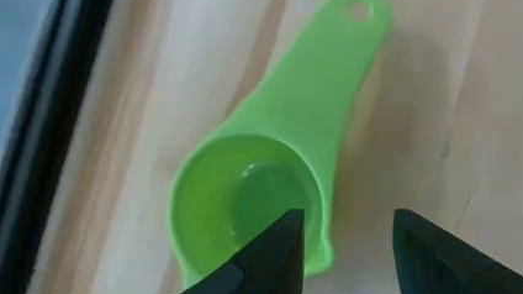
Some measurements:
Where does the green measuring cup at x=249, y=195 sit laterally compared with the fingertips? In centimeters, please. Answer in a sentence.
The lateral offset of the green measuring cup at x=249, y=195 from the gripper fingertips is 3.9 cm left.
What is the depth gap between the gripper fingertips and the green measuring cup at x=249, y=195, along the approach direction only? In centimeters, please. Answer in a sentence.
Only counting the approach direction, the green measuring cup at x=249, y=195 is forward of the fingertip plane by 6.0 cm.
